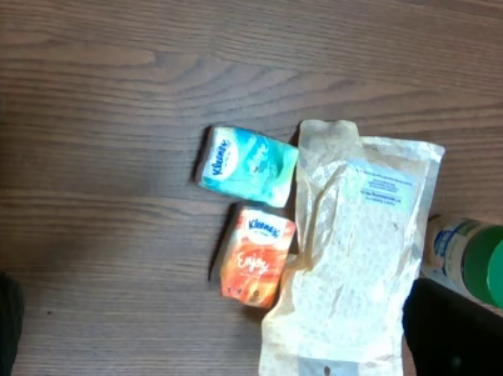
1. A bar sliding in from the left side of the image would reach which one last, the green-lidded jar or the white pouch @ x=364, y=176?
the green-lidded jar
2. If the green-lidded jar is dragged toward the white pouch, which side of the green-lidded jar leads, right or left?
left
